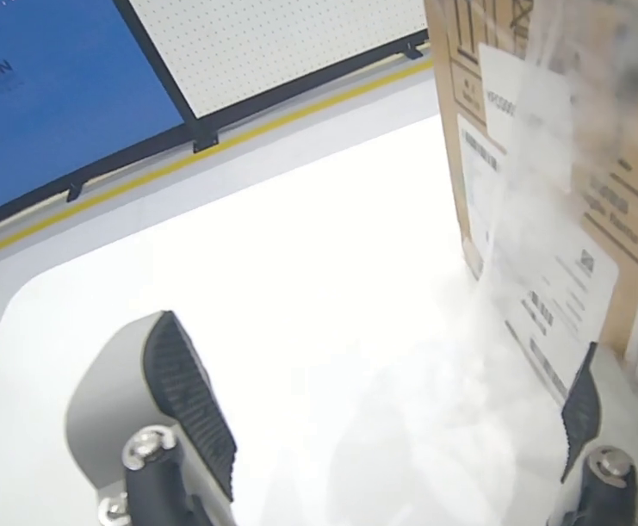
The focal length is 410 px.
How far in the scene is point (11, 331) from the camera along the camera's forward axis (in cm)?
36.5

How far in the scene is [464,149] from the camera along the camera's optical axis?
173 mm

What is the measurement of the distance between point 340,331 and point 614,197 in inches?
6.80

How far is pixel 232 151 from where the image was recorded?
2.12 meters

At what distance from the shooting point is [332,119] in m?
2.03

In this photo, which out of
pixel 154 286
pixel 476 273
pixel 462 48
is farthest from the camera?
pixel 154 286

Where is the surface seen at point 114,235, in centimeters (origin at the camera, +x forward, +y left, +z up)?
(189.1, 85.9, 11.0)

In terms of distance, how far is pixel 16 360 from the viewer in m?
0.34

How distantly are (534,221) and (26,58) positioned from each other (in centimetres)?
236.0

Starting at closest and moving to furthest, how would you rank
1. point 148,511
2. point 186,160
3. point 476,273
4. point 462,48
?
point 148,511 → point 462,48 → point 476,273 → point 186,160

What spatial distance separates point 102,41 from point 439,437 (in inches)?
89.36

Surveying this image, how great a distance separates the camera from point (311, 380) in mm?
221

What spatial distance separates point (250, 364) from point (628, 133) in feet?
0.71

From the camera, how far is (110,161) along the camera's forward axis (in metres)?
2.25

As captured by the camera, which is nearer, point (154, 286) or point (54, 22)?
point (154, 286)

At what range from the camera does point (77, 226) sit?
2.08 m

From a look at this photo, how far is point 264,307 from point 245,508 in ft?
0.42

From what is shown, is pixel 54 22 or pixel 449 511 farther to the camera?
pixel 54 22

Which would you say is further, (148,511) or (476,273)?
(476,273)

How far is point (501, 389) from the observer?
0.577 feet

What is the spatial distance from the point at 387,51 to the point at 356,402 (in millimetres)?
2333

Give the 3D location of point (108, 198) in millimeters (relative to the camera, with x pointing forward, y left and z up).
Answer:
(2177, 1001, 301)

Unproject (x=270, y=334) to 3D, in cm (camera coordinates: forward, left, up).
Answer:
(25.8, 2.9, -4.4)
